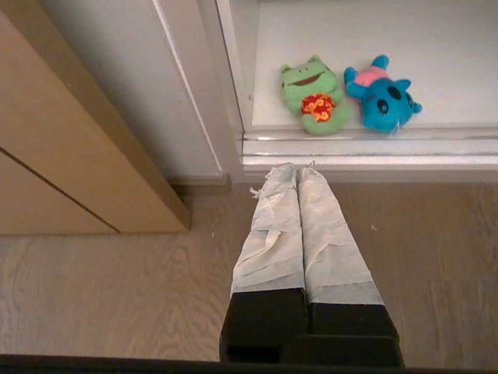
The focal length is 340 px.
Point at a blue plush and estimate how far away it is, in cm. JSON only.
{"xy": [388, 105], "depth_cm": 67.8}
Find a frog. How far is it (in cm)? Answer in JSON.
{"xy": [313, 94], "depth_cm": 72.1}
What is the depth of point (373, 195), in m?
0.78
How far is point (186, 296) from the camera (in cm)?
71.0
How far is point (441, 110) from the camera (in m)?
0.77
